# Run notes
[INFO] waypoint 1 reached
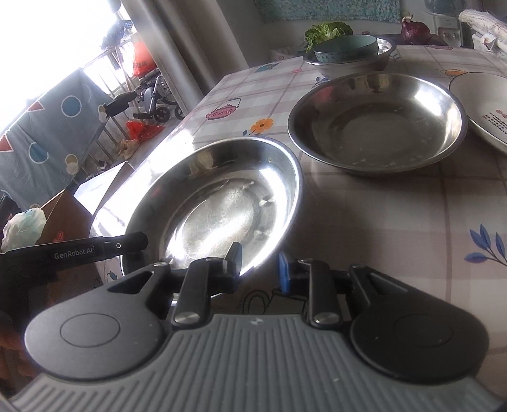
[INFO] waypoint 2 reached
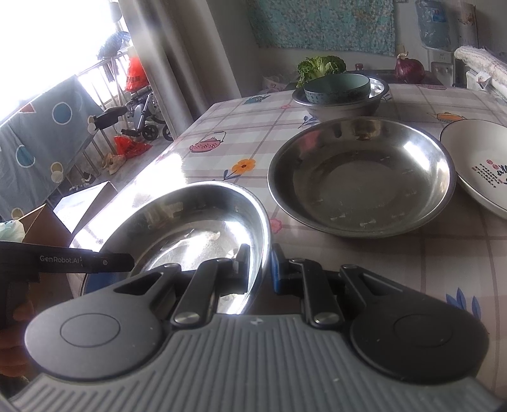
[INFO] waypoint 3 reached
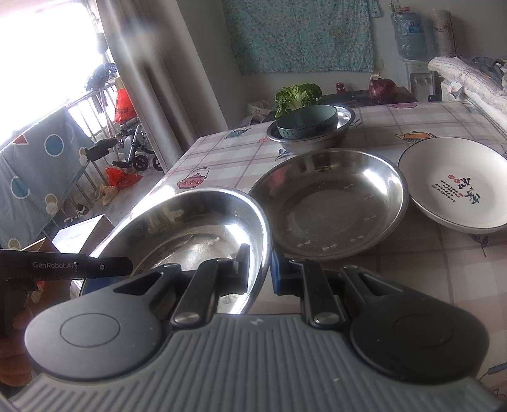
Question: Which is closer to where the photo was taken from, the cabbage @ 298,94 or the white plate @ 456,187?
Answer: Closer: the white plate

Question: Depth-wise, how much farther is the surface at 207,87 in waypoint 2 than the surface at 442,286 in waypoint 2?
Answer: Looks like 159.0 cm.

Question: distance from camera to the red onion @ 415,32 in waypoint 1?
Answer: It's about 42.1 cm away.

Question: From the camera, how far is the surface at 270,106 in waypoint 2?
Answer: It's roughly 50.2 cm from the lens.

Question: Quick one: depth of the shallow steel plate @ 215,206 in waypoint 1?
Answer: 22.3 cm.

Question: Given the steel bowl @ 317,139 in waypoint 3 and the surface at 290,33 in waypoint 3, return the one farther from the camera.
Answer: the surface at 290,33 in waypoint 3

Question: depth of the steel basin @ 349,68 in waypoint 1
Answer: Close to 29.8 cm.

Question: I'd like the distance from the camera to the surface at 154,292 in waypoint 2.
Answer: The depth is 6.7 cm.

